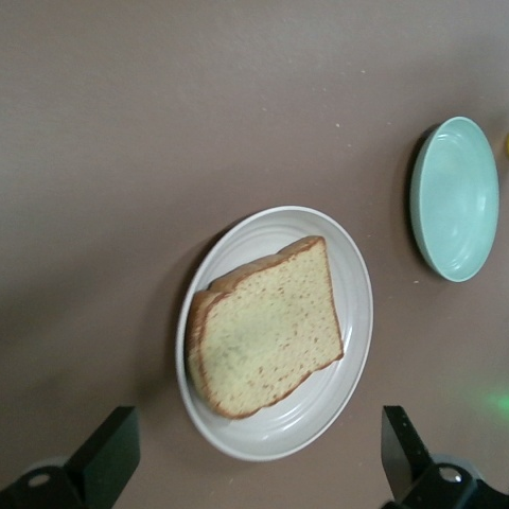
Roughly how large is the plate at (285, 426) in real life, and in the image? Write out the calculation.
True span ≈ 19.7 cm
Opposite edges: (238, 457), (309, 209)
Span in the image = √((309 − 238)² + (457 − 209)²) = 258 px
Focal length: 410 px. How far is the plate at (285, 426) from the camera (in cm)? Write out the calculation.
Depth = focal length × true span / span in the image = 410 × 19.7 / 258 = 31.3 cm
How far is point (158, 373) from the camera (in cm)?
27.9
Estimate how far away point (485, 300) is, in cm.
61.9
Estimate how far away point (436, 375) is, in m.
0.53
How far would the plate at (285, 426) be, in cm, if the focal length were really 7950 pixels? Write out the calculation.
Depth = focal length × true span / span in the image = 7950 × 19.7 / 258 = 607.0 cm
